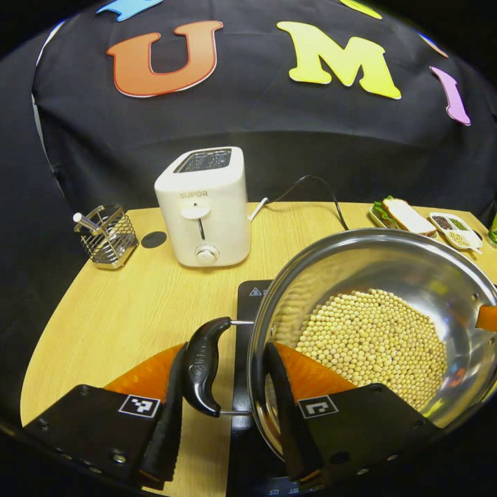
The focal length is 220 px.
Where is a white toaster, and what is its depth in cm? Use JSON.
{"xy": [199, 185], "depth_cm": 24.0}
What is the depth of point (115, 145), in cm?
43.3
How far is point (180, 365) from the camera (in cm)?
10.6
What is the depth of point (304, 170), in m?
0.50
